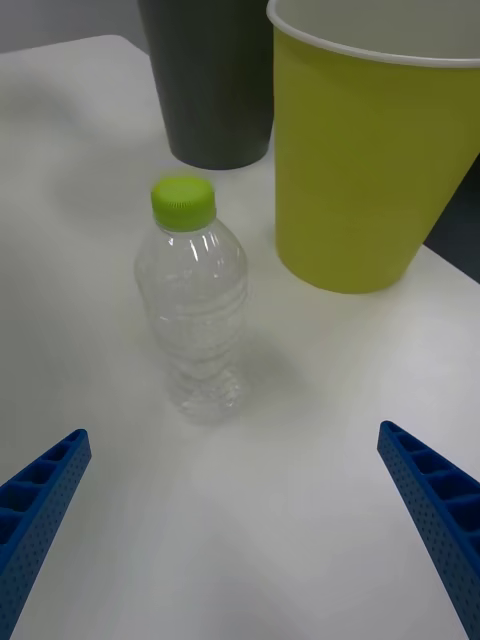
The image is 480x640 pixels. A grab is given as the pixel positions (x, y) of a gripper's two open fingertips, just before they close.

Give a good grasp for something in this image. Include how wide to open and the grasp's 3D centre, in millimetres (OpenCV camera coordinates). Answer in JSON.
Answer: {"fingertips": [[103, 246], [267, 243]], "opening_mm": 86, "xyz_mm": [-26, -42, 208]}

